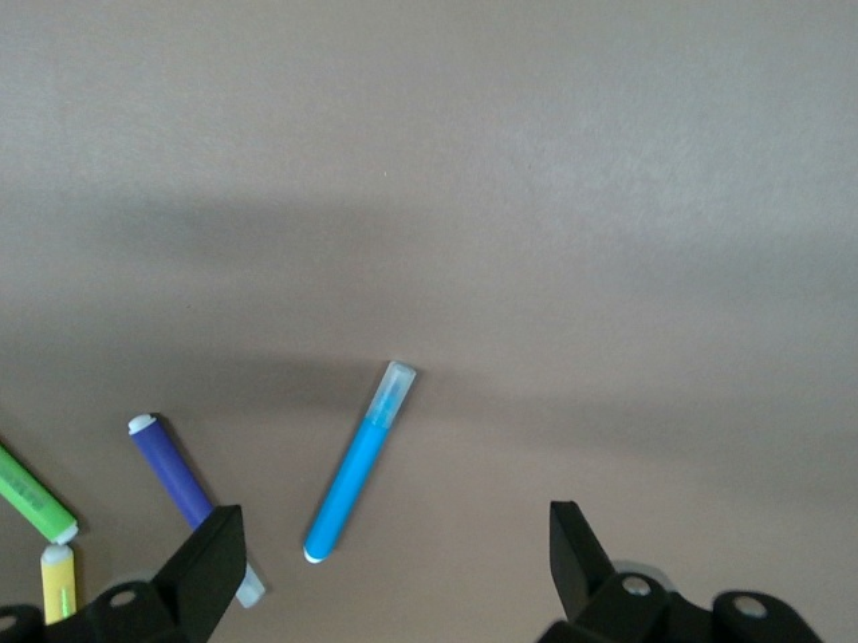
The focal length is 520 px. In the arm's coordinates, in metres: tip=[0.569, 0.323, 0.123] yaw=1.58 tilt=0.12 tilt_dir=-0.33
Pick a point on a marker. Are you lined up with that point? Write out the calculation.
Marker: at (397, 381)
Spot straight below the gripper: (419, 378)
Error right in the picture ~ -0.012 m
Error up in the picture ~ 0.001 m
Picture right, in the arm's axes = (cos(yaw), sin(yaw)) = (cos(1.58), sin(1.58)) = (-0.009, 1.000)
Picture up, in the arm's axes = (-sin(yaw), cos(yaw)) = (-1.000, -0.009)
Move = error right * picture right + error up * picture up = -0.012 * (-0.009, 1.000) + 0.001 * (-1.000, -0.009) = (-0.001, -0.012) m
Target = tip + move = (0.569, 0.323) + (-0.001, -0.012) = (0.568, 0.311) m
Length of the move = sqrt((-0.001)**2 + (-0.012)**2) = 0.012 m
Lined up (within 0.02 m)? 0.012 < 0.02, so yes
